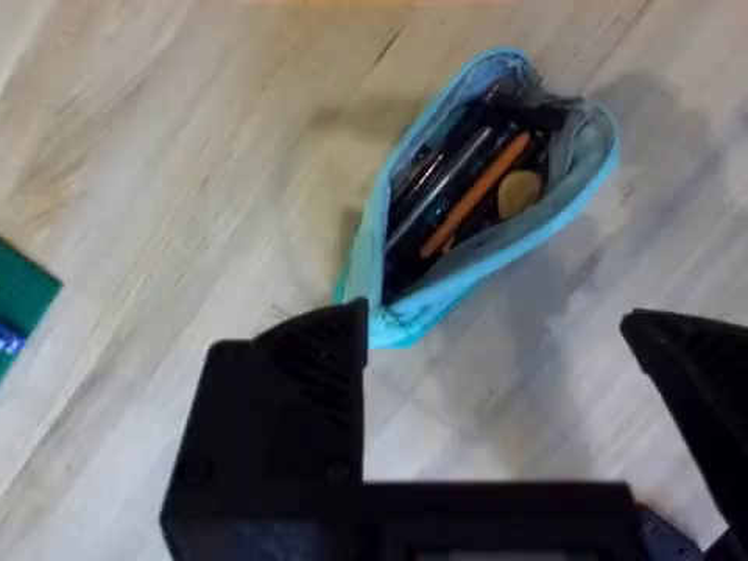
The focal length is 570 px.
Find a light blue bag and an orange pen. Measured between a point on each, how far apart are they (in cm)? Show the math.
Light blue bag: pixel (583, 145), depth: about 37.8 cm
Orange pen: pixel (515, 148), depth: about 40.7 cm
Gap in the image plane: about 3.8 cm
Depth gap = 40.7 - 37.8 = 2.9 cm
Distance = sqrt(gap in the image plane^2 + depth gap^2) = sqrt(3.8^2 + 2.9^2) = 4.8 cm
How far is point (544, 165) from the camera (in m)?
0.408
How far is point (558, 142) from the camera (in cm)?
39.3
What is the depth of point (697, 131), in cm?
43.0
